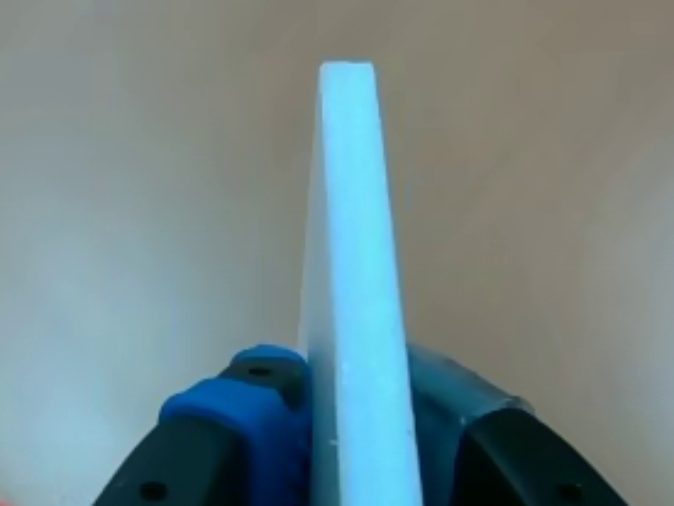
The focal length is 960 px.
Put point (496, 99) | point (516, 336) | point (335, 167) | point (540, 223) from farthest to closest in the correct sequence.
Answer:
1. point (496, 99)
2. point (540, 223)
3. point (516, 336)
4. point (335, 167)

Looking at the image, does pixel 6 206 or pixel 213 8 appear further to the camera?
pixel 213 8

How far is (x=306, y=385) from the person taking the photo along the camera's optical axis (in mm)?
117

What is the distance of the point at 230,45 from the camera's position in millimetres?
293

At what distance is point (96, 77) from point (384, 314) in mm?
204

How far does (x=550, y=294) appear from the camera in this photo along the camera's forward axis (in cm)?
23.5

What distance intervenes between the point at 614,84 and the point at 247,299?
0.132 meters

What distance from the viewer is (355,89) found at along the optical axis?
0.405ft

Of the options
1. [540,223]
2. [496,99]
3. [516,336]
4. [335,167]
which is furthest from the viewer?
[496,99]

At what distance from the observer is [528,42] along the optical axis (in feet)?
0.990

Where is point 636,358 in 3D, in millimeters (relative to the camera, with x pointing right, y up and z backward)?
(67, -24, -222)

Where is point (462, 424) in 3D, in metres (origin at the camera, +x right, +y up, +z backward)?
(0.013, -0.018, -0.103)

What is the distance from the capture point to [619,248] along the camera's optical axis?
0.804 ft

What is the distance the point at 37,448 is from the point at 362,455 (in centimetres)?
13.5

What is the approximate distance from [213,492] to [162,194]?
0.553 ft

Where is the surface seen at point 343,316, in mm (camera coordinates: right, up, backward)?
(0, -7, -98)

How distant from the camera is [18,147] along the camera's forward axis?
25.9cm

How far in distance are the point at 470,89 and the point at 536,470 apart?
20.3 cm

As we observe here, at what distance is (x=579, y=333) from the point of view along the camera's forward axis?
0.227 metres

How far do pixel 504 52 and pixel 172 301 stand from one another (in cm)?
13.3

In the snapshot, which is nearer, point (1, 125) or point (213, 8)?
point (1, 125)

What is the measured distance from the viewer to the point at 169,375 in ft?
0.706

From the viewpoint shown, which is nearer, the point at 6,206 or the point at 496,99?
the point at 6,206
